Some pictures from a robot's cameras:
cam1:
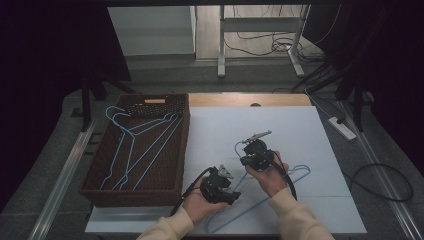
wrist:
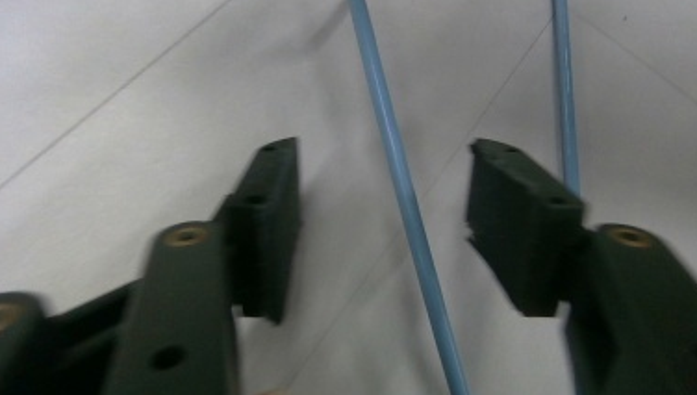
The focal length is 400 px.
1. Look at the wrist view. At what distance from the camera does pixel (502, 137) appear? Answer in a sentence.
The camera depth at pixel (502, 137) is 5.4 inches.
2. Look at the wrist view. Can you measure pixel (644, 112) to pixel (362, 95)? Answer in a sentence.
A string stretched from pixel (644, 112) to pixel (362, 95) would measure 4.4 inches.
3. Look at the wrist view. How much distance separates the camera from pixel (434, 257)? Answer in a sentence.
Pixel (434, 257) appears at a camera distance of 4.7 inches.
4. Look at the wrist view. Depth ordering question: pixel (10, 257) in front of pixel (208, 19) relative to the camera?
Yes.
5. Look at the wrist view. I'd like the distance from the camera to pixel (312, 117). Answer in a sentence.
The depth of pixel (312, 117) is 5.0 inches.
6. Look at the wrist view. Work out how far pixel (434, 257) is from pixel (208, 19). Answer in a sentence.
Measured in 3D, the distance from pixel (434, 257) to pixel (208, 19) is 4.1 inches.
